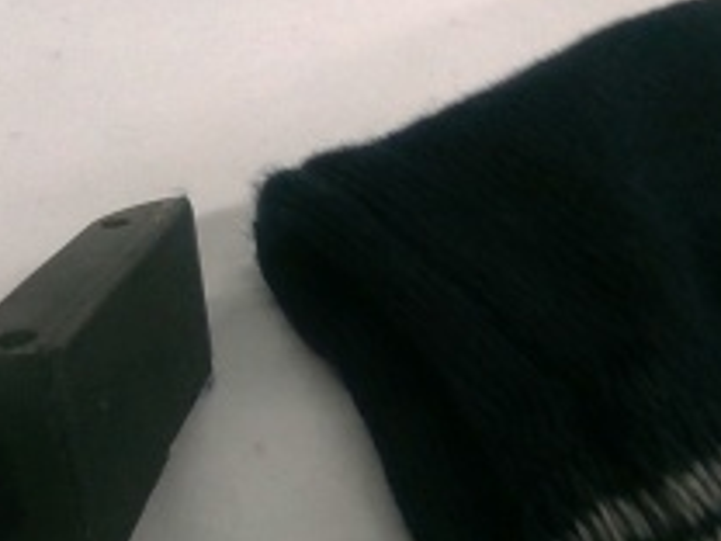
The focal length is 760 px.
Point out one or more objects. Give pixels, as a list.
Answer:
- sweater (674, 348)

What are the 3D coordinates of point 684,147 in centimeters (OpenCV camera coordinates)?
(5.1, -2.0, 11.5)

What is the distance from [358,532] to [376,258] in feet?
0.12

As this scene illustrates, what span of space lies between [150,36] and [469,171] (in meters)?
0.06

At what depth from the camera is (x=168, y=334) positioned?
9.1cm

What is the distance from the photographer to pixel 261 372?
10.6 centimetres

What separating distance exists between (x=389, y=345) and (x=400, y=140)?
30 millimetres

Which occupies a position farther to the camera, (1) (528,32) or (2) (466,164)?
(1) (528,32)

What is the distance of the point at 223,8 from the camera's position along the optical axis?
0.13 metres

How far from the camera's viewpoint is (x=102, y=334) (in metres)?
0.08

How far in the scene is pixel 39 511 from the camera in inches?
2.92

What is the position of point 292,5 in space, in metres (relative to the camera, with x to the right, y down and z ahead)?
(-0.011, -0.046, 0.133)

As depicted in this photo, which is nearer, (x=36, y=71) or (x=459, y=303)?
(x=459, y=303)

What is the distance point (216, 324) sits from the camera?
10.8 centimetres

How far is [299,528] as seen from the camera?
10.2 cm

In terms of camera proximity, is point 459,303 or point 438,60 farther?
point 438,60

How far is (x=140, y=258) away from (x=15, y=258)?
3.7 centimetres

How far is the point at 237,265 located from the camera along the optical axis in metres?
0.11
